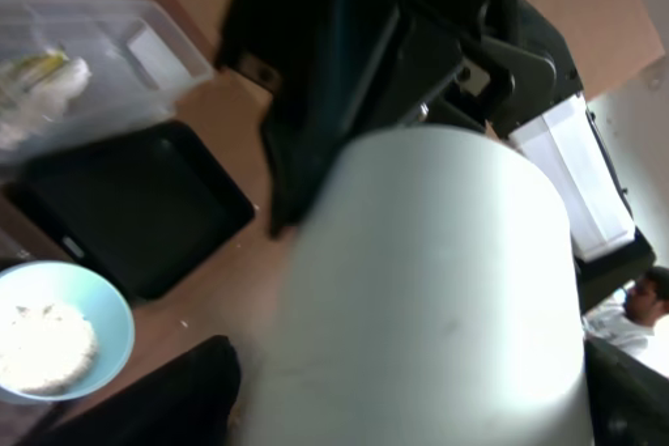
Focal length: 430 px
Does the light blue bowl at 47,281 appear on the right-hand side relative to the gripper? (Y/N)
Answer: N
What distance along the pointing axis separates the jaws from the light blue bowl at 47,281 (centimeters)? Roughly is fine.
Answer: The light blue bowl at 47,281: 24 centimeters.
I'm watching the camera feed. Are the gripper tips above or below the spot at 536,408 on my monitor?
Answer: In the 2D image, the gripper tips are above the spot at 536,408.
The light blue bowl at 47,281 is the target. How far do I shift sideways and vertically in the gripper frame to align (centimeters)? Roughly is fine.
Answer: Move 32 centimeters to the left and 15 centimeters down.
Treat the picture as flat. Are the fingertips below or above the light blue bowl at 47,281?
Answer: In the picture, the fingertips are below the light blue bowl at 47,281.
